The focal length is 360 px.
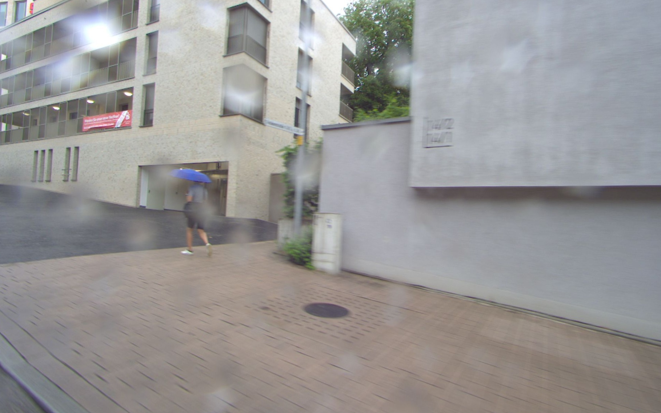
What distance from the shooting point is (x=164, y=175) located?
22.1m

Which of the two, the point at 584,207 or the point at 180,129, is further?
the point at 180,129

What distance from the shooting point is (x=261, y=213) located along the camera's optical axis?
18606 millimetres

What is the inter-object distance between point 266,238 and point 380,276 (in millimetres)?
6007

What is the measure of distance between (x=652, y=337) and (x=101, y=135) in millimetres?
26432

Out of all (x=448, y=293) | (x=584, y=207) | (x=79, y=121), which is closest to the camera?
(x=584, y=207)

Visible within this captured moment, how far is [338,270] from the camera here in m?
7.42

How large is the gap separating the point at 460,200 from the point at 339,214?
2396 millimetres

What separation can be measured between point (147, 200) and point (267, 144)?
818 cm

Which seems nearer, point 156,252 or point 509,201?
point 509,201

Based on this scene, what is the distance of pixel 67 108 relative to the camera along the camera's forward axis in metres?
24.7

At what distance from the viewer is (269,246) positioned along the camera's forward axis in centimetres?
1006

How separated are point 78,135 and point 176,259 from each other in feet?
71.9

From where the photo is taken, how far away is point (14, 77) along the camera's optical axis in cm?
2862

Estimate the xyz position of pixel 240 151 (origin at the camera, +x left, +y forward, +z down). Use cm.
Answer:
(427, 1718, -252)

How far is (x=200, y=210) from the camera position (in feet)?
24.7

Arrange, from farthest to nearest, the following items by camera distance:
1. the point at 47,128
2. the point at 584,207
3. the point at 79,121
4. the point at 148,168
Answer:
the point at 47,128 > the point at 79,121 > the point at 148,168 > the point at 584,207

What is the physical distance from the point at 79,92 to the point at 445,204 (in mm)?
26386

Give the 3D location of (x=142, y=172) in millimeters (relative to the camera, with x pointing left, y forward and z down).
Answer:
(10818, 20785, -1844)

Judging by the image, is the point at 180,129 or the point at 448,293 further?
the point at 180,129

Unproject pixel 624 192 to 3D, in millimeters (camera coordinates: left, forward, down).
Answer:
(-4494, 5452, -199)

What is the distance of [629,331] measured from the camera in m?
5.30

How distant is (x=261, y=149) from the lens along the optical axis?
61.1 ft
